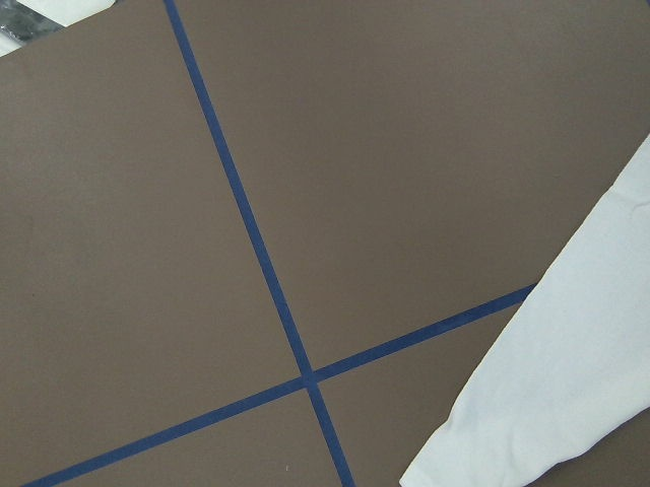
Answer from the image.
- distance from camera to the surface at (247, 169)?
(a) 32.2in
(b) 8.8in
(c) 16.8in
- c
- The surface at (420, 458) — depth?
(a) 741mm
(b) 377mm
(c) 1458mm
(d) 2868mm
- b
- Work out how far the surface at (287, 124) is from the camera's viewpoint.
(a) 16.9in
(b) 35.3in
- a
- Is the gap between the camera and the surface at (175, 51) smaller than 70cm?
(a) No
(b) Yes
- b
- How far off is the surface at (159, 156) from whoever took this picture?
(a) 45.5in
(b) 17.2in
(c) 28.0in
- b
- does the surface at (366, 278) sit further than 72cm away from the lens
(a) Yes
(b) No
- b
